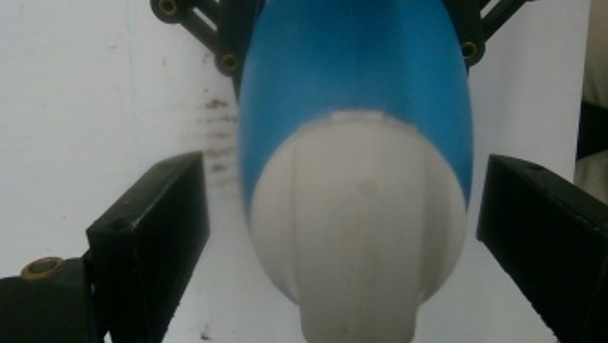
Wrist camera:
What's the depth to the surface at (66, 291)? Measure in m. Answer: Roughly 0.077 metres from the viewpoint.
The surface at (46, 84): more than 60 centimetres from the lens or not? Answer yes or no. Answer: no
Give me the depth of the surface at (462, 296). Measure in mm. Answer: It's 277 millimetres away.
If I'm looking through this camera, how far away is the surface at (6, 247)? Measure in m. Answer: About 0.319 metres from the camera.
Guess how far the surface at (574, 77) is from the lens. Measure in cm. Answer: It's about 24.4 centimetres away.
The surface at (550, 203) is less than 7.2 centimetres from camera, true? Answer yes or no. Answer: no
